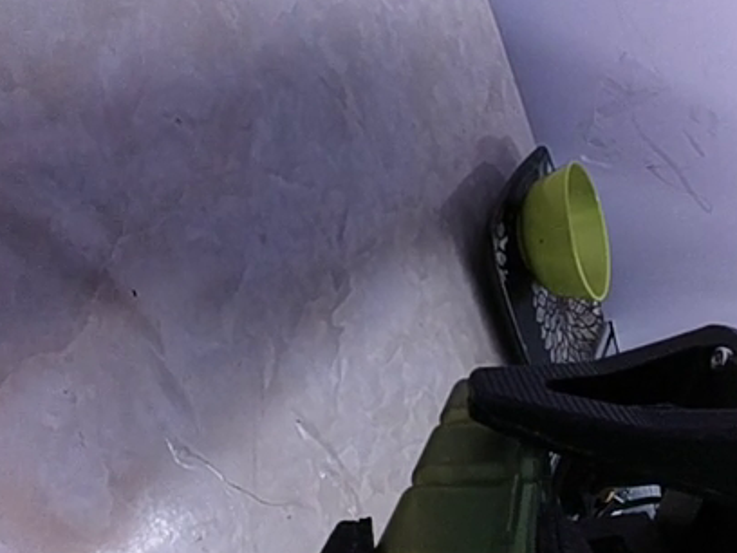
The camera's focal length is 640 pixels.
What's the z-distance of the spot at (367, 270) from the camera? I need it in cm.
It's 33.0 centimeters away.
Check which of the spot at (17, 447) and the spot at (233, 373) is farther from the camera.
The more distant is the spot at (233, 373).
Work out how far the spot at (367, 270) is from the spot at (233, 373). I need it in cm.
approx 10.9 centimeters
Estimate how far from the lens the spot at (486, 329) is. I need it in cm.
The depth is 43.4 centimeters.
